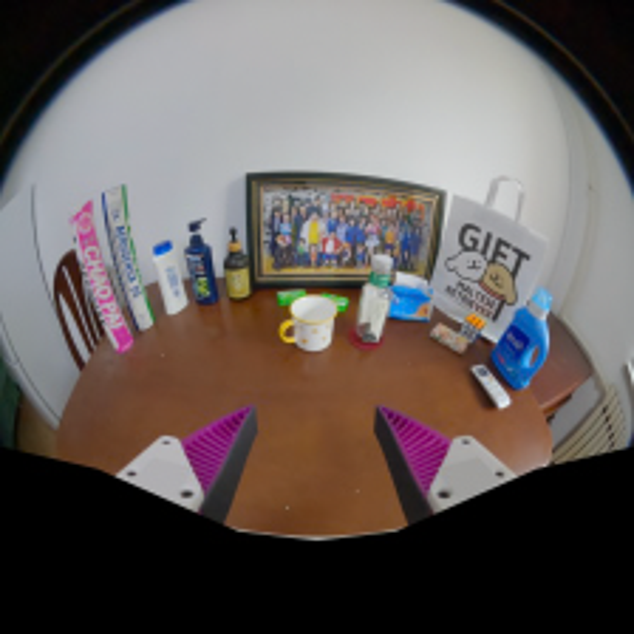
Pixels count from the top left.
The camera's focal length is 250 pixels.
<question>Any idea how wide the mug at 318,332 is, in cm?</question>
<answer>8.0 centimeters.</answer>
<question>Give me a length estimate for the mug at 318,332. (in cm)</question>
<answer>11.5 centimeters.</answer>
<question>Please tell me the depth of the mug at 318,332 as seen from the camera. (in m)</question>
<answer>0.500 meters.</answer>
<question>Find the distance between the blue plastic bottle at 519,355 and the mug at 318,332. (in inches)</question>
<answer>18.8 inches.</answer>
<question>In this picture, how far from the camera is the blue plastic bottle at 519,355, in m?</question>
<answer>0.424 meters.</answer>
